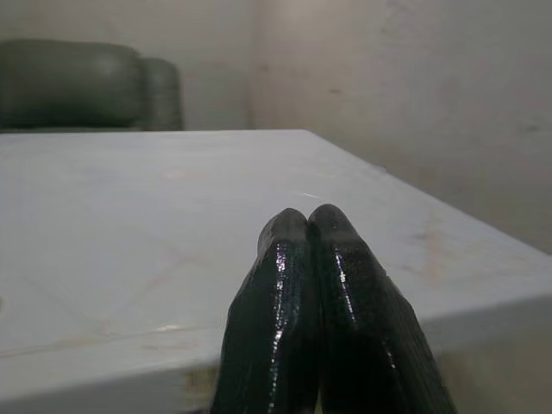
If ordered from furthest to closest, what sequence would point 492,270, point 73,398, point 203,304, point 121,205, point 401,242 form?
point 121,205 > point 401,242 > point 492,270 > point 203,304 > point 73,398

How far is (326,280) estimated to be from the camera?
67 mm

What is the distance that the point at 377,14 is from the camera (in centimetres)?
82.0

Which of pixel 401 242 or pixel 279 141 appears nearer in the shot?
pixel 401 242

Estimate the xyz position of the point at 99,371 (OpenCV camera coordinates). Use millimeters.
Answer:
(-107, 103, 211)

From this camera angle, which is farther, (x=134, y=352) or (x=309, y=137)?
(x=309, y=137)

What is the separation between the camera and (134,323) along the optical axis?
242 mm

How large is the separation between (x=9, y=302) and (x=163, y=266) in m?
0.112

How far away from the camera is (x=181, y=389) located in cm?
22.7

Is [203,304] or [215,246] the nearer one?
[203,304]

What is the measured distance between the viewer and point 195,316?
254 millimetres

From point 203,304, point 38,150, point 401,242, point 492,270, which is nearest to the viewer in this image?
point 203,304

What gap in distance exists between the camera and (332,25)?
97.2cm

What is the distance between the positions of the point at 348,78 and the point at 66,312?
86.1cm

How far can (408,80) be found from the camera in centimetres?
78.1

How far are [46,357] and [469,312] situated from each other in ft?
1.022

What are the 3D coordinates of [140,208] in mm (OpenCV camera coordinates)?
(-169, 7, 433)

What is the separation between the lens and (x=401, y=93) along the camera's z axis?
79.2 cm

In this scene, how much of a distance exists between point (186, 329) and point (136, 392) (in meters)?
0.047

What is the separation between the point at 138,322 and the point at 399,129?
28.42 inches

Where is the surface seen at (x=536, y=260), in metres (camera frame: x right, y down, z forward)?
(0.271, 0.060, 0.358)

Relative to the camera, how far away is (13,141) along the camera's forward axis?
88.7 cm

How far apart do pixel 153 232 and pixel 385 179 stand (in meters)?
0.430
